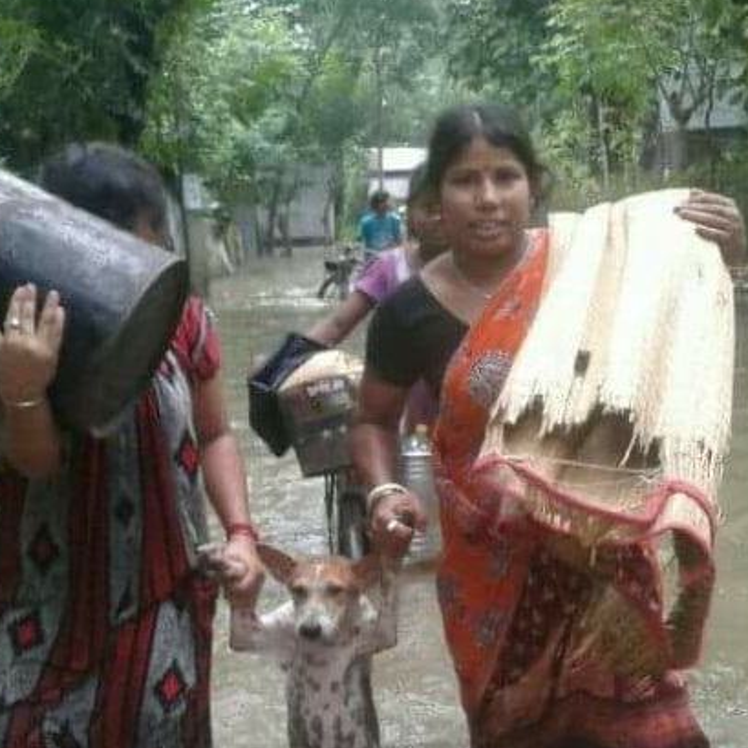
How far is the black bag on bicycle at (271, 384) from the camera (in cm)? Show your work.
Opposite edges: (311, 336), (271, 453)
Real size ≈ 35.7 cm
Size in pixels = √((311 − 271)² + (453 − 336)²) = 124 px
Focal length ≈ 1630 px
Distance from the camera = focal length × real size ÷ size in pixels = 1630 × 35.7 ÷ 124 = 469.3 cm
